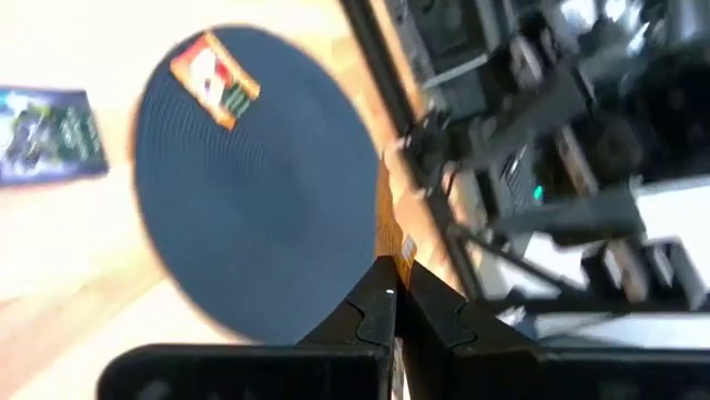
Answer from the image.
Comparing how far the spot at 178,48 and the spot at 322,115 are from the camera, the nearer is the spot at 178,48.
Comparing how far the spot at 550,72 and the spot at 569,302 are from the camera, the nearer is the spot at 550,72.
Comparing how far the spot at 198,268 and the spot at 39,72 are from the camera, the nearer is the spot at 39,72.
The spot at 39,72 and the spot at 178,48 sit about 11 cm from each other.
